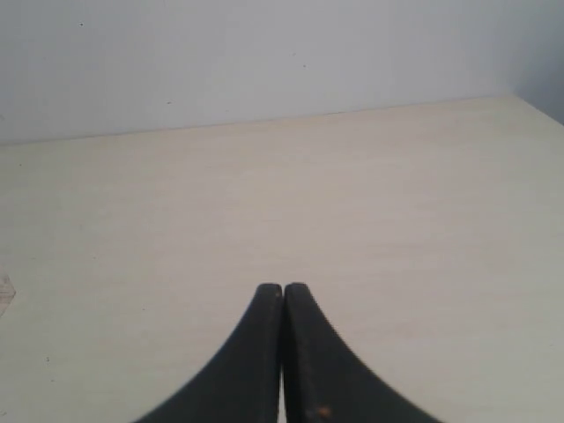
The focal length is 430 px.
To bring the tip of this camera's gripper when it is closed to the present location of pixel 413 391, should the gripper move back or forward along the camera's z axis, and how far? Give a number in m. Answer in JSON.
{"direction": "forward", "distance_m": 0.166}

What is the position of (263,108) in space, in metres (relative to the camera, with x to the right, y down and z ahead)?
(-0.026, -0.132, 0.664)

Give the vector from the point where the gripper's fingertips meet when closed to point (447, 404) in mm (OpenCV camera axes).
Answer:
(106, 101, 158)

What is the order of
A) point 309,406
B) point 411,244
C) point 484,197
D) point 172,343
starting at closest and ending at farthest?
point 309,406 < point 172,343 < point 411,244 < point 484,197

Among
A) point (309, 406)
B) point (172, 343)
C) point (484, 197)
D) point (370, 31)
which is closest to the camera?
point (309, 406)

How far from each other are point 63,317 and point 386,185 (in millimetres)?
347

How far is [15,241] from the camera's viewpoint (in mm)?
448

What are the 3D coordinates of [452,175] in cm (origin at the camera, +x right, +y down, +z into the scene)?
(19.9, -2.2, 50.7)

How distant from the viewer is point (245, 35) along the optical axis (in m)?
0.597

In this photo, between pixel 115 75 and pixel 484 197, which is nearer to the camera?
pixel 484 197

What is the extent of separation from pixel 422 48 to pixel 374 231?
0.326 metres

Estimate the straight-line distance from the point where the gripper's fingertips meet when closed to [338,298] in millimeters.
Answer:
248

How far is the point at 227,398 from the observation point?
0.220ft

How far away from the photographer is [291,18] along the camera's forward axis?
58.6cm

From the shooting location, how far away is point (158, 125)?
67.1 cm

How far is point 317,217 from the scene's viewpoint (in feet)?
1.490

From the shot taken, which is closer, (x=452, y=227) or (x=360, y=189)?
(x=452, y=227)

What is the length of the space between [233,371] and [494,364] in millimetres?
286

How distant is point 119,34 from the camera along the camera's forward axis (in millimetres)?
590

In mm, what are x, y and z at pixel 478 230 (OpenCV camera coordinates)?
(190, 34, 421)

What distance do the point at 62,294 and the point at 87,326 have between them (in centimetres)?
5.1

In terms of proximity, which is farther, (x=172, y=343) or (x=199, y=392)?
(x=172, y=343)

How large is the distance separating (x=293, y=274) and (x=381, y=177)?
0.190m

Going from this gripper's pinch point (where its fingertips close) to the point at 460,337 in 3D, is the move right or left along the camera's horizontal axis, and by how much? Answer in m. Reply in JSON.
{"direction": "right", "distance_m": 0.132}

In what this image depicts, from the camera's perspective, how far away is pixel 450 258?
1.279 feet

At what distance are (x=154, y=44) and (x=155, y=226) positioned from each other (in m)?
0.281

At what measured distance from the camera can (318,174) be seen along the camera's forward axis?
1.730 ft
